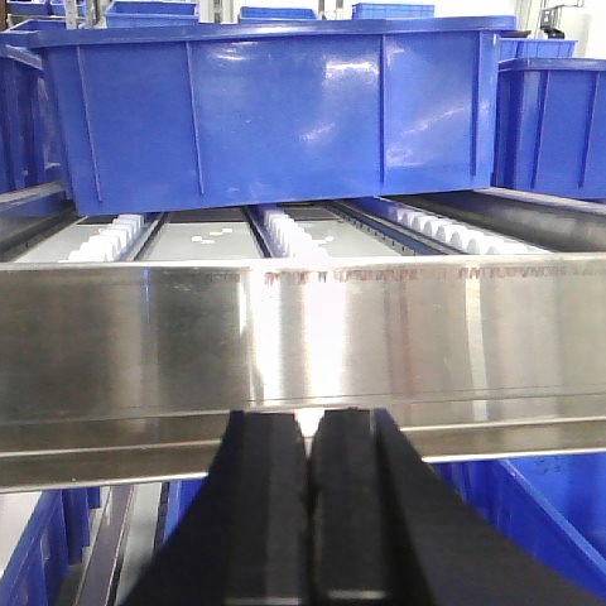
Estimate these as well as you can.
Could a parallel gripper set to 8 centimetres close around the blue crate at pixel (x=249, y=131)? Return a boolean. False
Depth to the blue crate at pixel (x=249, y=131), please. Roughly 62.0 centimetres from the viewpoint.
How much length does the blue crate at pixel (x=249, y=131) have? Looks like 43.4 centimetres.
